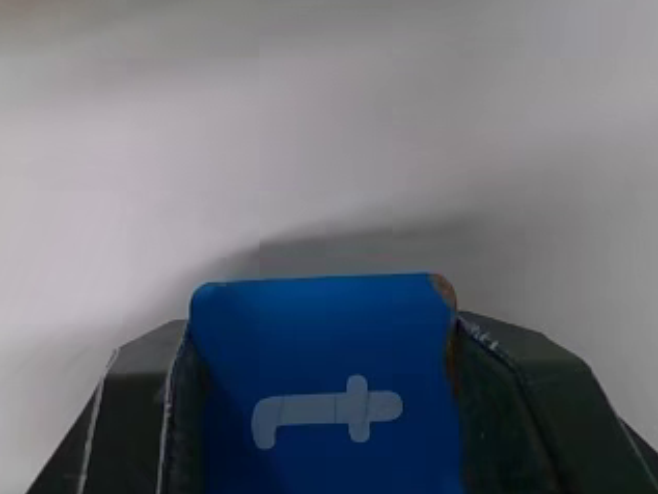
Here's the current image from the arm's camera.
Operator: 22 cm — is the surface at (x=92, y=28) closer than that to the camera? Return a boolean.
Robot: true
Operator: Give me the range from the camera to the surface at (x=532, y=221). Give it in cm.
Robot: 12.3
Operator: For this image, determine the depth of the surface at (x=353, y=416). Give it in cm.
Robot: 9.2
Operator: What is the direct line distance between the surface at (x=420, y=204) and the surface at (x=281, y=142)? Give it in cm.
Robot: 2.2
